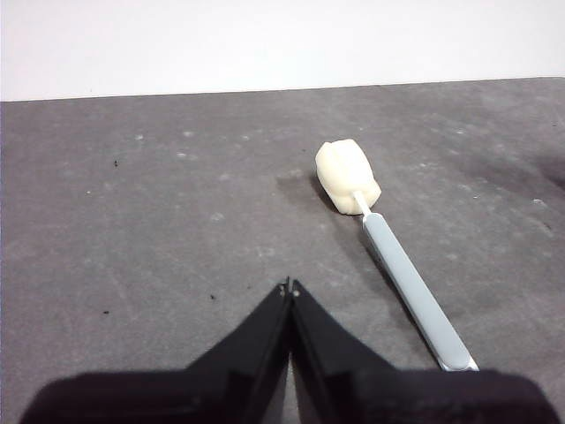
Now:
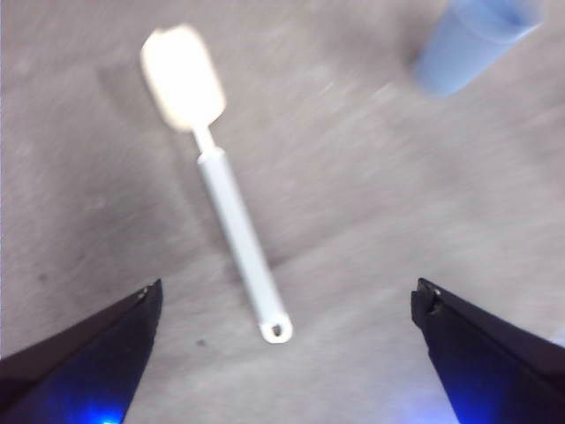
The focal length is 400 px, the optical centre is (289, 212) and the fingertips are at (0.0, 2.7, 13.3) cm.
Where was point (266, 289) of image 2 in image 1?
[447, 330]
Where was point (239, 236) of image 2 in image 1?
[406, 279]
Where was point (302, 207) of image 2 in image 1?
[471, 274]
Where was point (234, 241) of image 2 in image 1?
[401, 284]
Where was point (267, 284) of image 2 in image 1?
[446, 324]
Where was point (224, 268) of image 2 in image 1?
[390, 313]
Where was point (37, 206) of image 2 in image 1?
[218, 250]
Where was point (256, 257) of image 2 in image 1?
[428, 298]
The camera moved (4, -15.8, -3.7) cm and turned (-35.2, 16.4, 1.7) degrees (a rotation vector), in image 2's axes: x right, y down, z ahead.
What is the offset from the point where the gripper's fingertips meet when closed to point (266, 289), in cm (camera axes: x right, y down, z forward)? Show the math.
In image 1: (447, 330)
Lens distortion: small
With the camera's turn undone = (447, 330) rotated by (35.2, -16.4, -1.7) degrees = (323, 72)
Parallax in y = 72 - 289 = -217 px
Pixels from centre = 72 - 212 = -140 px
Depth = (focal length · move down - pixels from centre · move ahead) / parallax = (400 · (-15.8) - (-140) · (-3.7)) / (-217) = (-6320 - 518) / (-217) = -6838 / (-217) = 31.5 cm
Right of the camera = (x - centre x) · depth / focal length = (266 - 289) · 31.5 / 400 = -1.8 cm
Down from the camera = (y - centre y) · depth / focal length = (289 - 212) · 31.5 / 400 = 6.1 cm
Offset = (right, down, depth) - fingertips = (-1.8, 6.1, 31.5) - (0.0, 2.7, 13.3) = (-1.8, 3.4, 18.2) cm
Would the fingertips close on that exact spot? no
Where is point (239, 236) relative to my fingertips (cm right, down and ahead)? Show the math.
In image 1: (406, 279)
Lens distortion: small
With the camera's turn undone = (406, 279) rotated by (35.2, -16.4, -1.7) degrees = (288, 18)
Parallax in y = 18 - 236 = -218 px
Pixels from centre = 18 - 212 = -194 px
Depth = (focal length · move down - pixels from centre · move ahead) / parallax = (400 · (-15.8) - (-194) · (-3.7)) / (-218) = (-6320 - 717.8) / (-218) = -7037.8 / (-218) = 32.3 cm
Right of the camera = (x - centre x) · depth / focal length = (239 - 289) · 32.3 / 400 = -4.0 cm
Down from the camera = (y - centre y) · depth / focal length = (236 - 212) · 32.3 / 400 = 1.9 cm
Offset = (right, down, depth) - fingertips = (-4.0, 1.9, 32.3) - (0.0, 2.7, 13.3) = (-4.0, -0.8, 19.0) cm
Would the fingertips close on that exact spot? no
